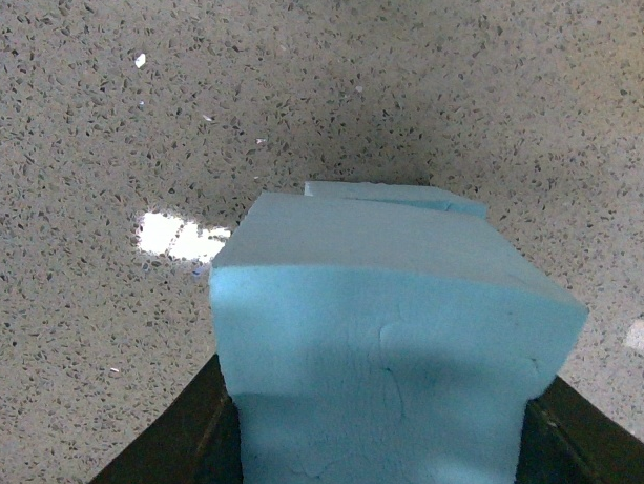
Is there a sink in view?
nope

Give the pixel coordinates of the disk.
no disk in view

At which pixel can you see the held block, and how far away, in inches?
393,338, 2.6 inches

How far into the scene is the spot at pixel 205,118, counting from the camera, in inches?
7.1

